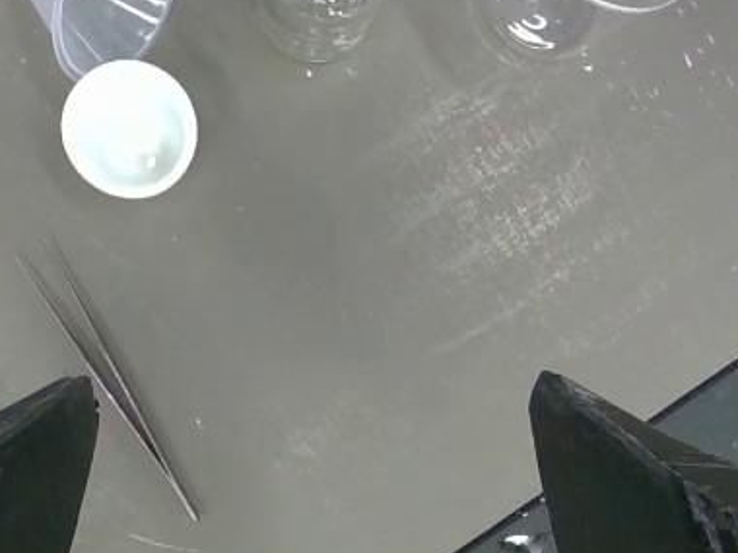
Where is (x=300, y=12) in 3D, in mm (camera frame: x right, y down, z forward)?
(-23, -87, 250)

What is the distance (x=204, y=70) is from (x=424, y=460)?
0.176 metres

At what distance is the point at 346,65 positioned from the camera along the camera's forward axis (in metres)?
0.298

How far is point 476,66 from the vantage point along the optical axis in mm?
306

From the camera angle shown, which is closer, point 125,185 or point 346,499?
point 125,185

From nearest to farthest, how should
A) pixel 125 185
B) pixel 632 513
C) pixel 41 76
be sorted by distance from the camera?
1. pixel 632 513
2. pixel 125 185
3. pixel 41 76

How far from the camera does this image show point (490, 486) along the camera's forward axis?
0.309m

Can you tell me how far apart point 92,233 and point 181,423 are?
0.081 meters

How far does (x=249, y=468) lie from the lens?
0.965 feet

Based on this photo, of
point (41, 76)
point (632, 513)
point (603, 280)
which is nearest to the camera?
point (632, 513)

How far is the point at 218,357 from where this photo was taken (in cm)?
29.2

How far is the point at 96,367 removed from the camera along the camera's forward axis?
0.285 m

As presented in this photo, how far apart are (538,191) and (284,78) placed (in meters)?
0.110

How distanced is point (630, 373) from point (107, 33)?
0.803 ft

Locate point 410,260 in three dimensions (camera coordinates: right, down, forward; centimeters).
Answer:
(1.6, -0.6, 30.3)

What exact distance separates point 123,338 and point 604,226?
0.197 meters

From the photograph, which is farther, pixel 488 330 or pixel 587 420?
pixel 488 330

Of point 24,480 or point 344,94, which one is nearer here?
point 24,480

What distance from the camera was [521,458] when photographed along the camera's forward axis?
0.311 metres

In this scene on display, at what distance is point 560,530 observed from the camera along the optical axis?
13.3 cm

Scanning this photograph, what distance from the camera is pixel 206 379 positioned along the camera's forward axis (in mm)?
291

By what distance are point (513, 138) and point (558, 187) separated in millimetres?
27

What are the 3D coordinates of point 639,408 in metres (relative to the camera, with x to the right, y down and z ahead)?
(0.110, 0.054, 0.318)
